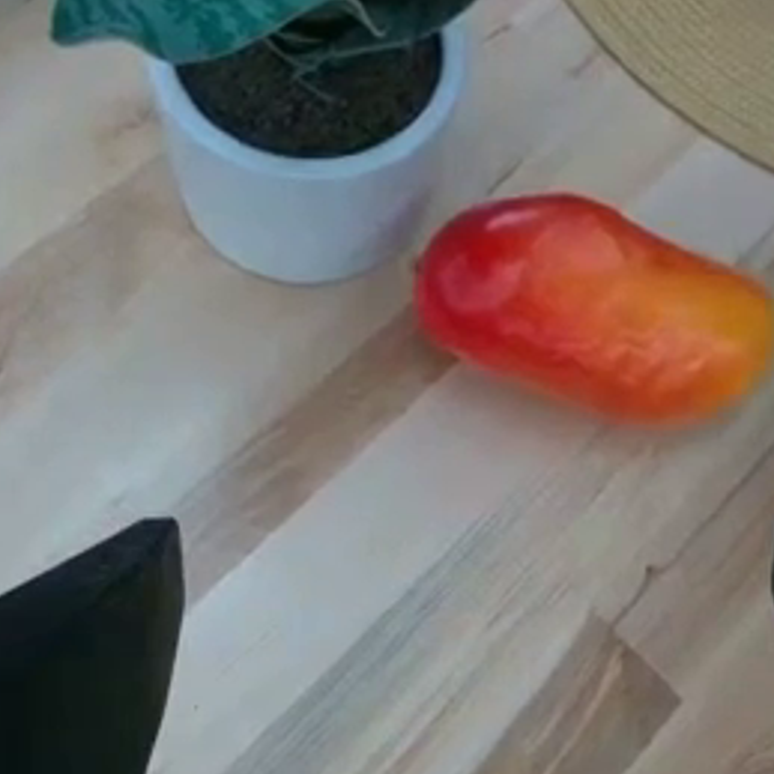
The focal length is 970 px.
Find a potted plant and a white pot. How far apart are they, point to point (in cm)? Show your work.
Potted plant: pixel (294, 138), depth ≈ 28.2 cm
White pot: pixel (306, 219), depth ≈ 29.9 cm
Offset across the image ≈ 2.1 cm
Depth offset = 29.9 − 28.2 = 1.7 cm
Distance = √(offset across the image² + depth offset²) = √(2.1² + 1.7²) = 2.7 cm
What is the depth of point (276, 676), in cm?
30.3
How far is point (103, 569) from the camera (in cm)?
9.1
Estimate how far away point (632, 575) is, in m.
0.324
